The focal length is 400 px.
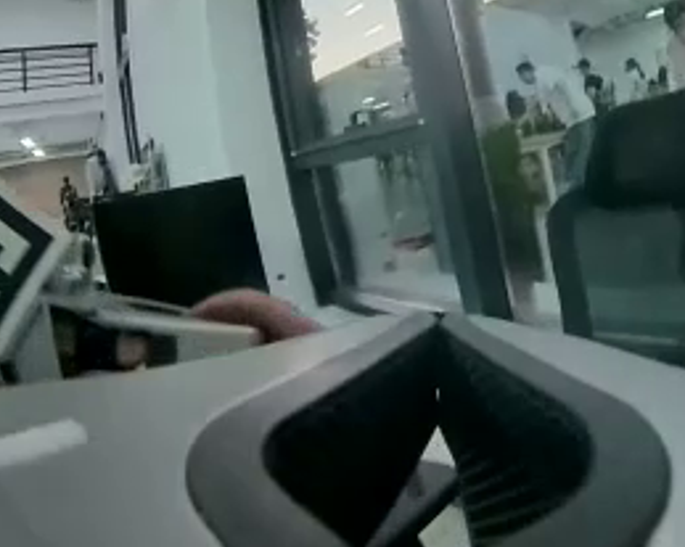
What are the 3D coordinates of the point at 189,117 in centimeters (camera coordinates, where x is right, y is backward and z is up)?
(-81.3, -196.9, 73.5)

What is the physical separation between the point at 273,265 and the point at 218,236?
70.8cm

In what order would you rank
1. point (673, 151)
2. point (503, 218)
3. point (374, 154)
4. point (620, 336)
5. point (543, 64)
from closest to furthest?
1. point (673, 151)
2. point (620, 336)
3. point (543, 64)
4. point (503, 218)
5. point (374, 154)

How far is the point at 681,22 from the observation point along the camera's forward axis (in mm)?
468

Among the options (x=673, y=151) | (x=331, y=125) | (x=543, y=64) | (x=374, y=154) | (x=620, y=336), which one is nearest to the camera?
(x=673, y=151)

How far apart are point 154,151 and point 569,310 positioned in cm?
286.5

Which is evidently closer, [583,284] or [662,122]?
[662,122]

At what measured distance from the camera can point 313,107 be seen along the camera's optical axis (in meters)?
1.582

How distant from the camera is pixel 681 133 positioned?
423 millimetres

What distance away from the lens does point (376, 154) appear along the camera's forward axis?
4.293 ft

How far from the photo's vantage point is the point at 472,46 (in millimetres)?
914

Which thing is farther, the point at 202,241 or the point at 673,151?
the point at 202,241

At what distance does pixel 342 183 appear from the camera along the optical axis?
5.564 feet

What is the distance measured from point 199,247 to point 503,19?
1.007 metres

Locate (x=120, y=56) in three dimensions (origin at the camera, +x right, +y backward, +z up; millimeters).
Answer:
(-3618, -5493, 2974)

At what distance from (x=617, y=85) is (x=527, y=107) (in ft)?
0.822

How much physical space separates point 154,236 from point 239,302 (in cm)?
90.5

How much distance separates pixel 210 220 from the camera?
3.698 feet

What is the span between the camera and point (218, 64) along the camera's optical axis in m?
1.585

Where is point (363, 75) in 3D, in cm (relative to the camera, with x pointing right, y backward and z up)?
(5.0, -127.3, 66.8)

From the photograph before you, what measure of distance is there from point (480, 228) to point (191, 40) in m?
1.581

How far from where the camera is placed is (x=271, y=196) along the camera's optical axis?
1.800 m

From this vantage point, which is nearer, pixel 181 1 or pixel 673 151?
pixel 673 151
